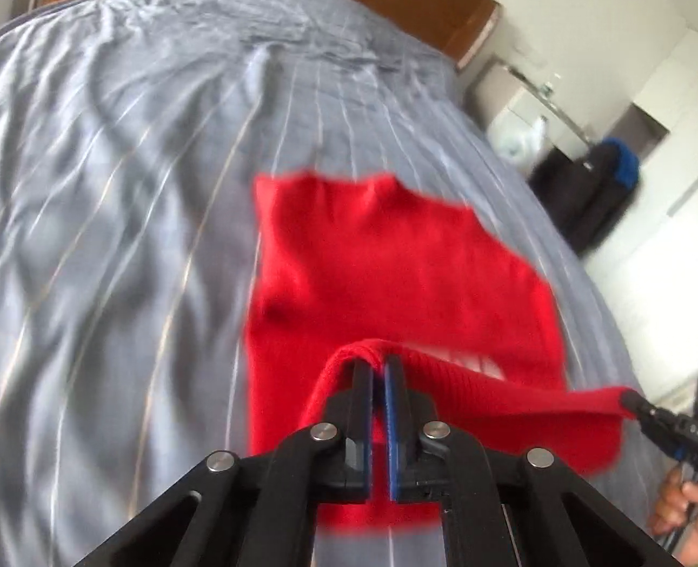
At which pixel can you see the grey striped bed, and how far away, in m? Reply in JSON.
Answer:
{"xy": [107, 191], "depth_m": 0.202}

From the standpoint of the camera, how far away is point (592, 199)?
1.505 metres

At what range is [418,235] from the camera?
34.2 cm

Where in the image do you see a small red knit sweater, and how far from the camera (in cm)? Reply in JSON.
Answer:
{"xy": [378, 267], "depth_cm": 27.9}

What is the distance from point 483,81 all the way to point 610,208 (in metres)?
1.066

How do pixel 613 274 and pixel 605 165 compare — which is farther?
pixel 613 274

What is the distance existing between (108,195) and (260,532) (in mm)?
255

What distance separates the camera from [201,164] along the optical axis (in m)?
0.269

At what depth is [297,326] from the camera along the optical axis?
0.212 meters

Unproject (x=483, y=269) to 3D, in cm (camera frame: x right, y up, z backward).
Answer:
(15.4, 1.6, -36.2)

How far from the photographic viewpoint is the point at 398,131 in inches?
21.35

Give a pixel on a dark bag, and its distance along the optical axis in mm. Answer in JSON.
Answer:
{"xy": [588, 180], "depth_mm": 1429}

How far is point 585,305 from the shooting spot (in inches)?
18.55

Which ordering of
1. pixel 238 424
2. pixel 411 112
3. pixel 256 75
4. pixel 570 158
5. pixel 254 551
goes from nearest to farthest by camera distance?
pixel 254 551
pixel 238 424
pixel 256 75
pixel 411 112
pixel 570 158

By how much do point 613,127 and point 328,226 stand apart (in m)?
2.719

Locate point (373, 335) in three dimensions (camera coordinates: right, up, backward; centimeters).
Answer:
(1.7, -3.7, -23.3)

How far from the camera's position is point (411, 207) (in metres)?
0.371

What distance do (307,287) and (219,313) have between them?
0.205 feet

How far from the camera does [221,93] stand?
0.364 metres

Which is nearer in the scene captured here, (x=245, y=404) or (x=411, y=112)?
(x=245, y=404)
